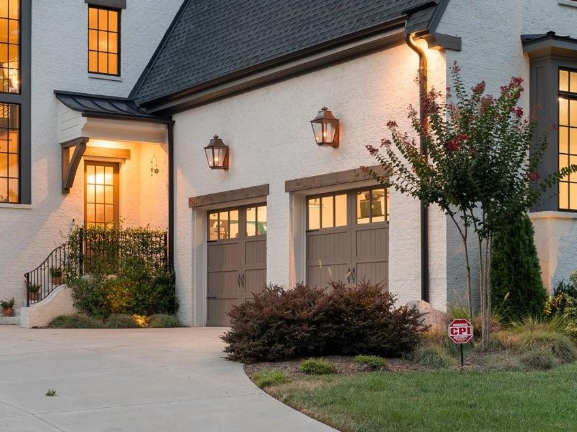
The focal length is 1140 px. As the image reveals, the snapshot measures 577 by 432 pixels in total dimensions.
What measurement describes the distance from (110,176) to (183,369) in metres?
10.4

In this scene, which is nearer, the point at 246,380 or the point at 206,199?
the point at 246,380

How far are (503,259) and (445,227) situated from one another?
890 mm

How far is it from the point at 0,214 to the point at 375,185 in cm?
790

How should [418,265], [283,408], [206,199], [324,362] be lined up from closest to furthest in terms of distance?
[283,408] → [324,362] → [418,265] → [206,199]

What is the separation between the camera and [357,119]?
1736 cm

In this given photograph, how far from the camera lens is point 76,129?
21.5m

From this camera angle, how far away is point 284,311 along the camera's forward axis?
44.8 ft

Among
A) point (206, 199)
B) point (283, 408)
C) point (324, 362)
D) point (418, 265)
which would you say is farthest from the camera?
point (206, 199)

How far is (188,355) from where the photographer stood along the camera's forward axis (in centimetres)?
1486

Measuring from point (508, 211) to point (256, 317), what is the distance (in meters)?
3.48

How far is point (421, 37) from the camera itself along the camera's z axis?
52.9ft

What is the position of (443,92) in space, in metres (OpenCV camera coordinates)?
(2.15, -1.73, 16.02)

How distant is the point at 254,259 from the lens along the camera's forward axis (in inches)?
785

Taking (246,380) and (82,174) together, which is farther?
(82,174)

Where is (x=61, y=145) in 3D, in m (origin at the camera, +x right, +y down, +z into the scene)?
(-4.46, -1.37, 22.08)

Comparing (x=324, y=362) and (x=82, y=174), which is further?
(x=82, y=174)

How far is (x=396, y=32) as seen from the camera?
1645 cm

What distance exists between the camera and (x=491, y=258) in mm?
15742

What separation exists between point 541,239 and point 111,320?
7.89m

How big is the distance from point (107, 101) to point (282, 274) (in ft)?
19.1

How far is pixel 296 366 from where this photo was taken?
43.0 feet

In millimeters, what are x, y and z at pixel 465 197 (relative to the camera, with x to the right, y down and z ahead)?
(2194, -246, 14434)
